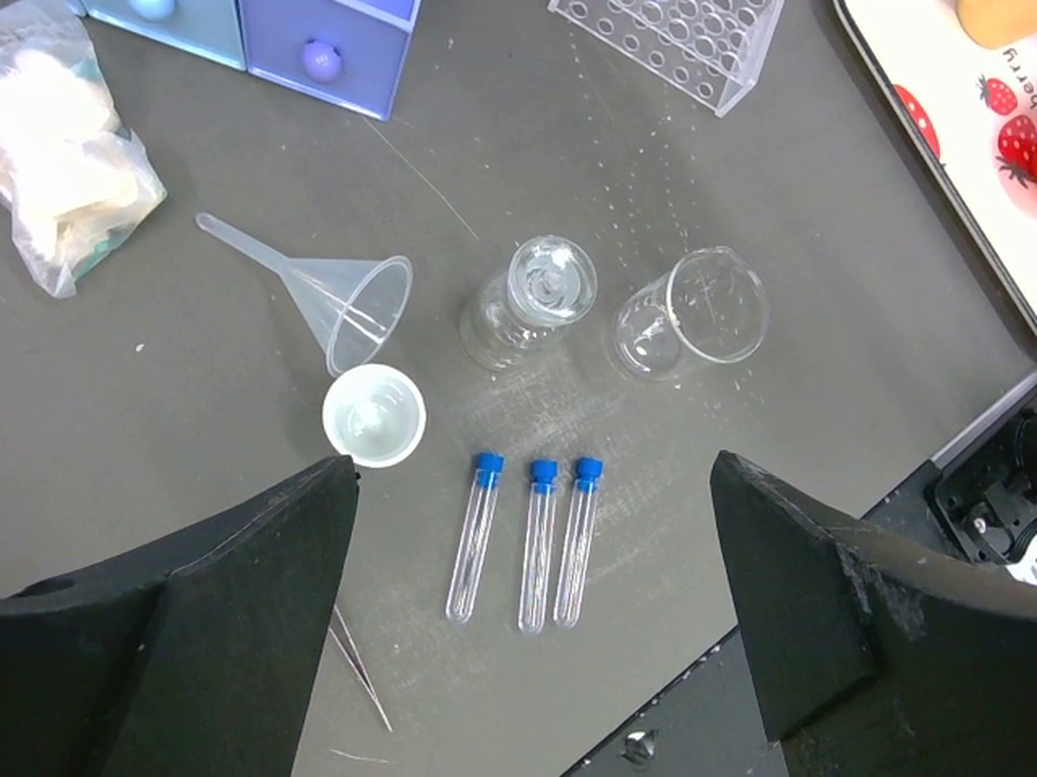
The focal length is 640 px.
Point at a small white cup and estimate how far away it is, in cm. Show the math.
Location: (375, 415)
Opposite edges: (330, 387), (418, 443)
Span in the image = sqrt((418 - 330)**2 + (443 - 387)**2) = 104 px
Actual span ~ 4.6 cm
Distance from the camera = focal length * actual span / span in the image = 640 * 4.6 / 104 = 28.3 cm
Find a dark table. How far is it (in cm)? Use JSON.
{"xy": [778, 243], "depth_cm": 41.4}
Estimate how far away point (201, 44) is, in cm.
31.1
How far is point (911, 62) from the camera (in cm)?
47.5
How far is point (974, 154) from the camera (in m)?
0.482
